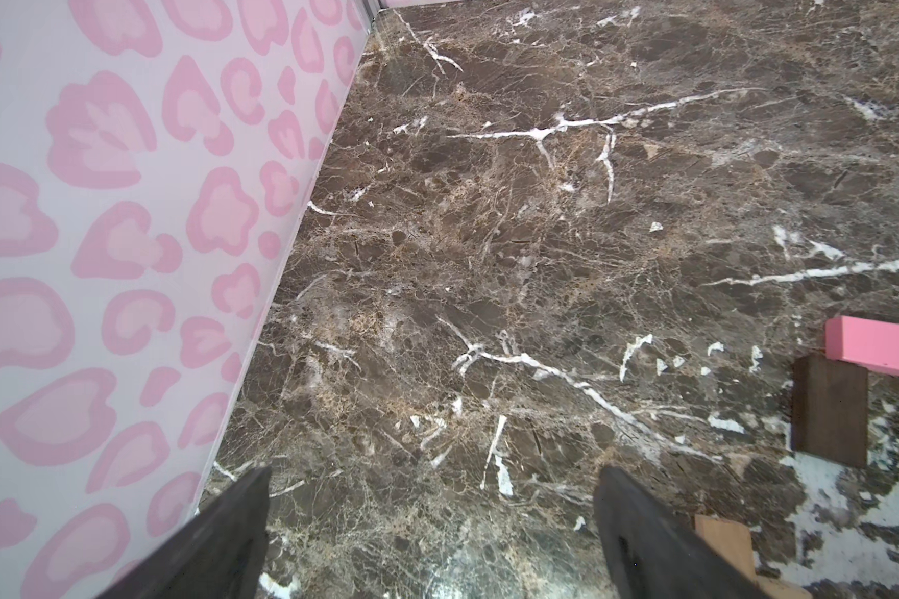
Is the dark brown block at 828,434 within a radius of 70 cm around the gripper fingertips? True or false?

true

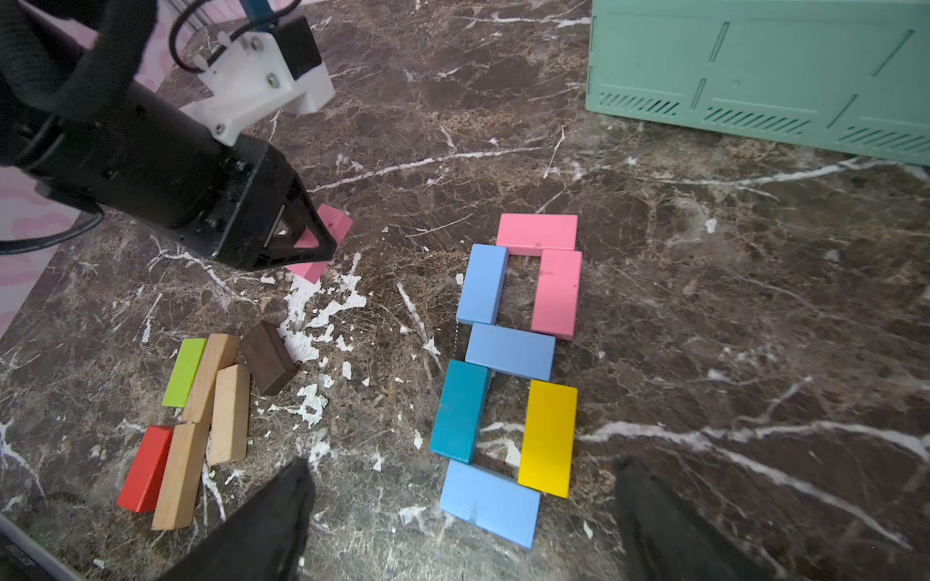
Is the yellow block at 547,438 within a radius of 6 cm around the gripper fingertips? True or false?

false

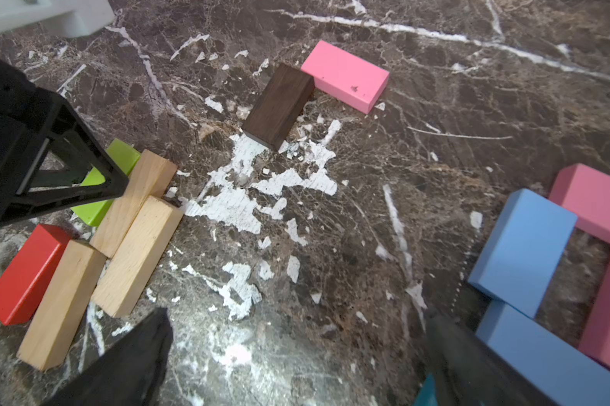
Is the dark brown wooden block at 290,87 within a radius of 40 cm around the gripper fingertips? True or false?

true

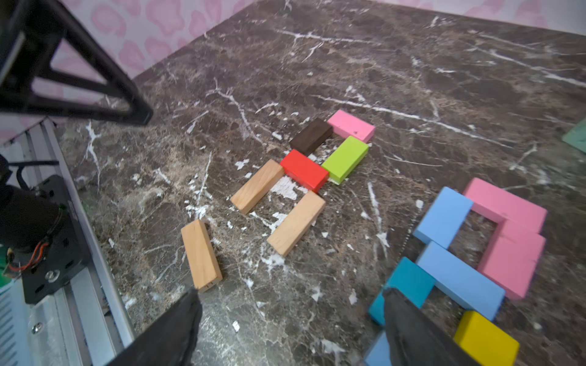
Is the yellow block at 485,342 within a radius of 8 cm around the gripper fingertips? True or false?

false

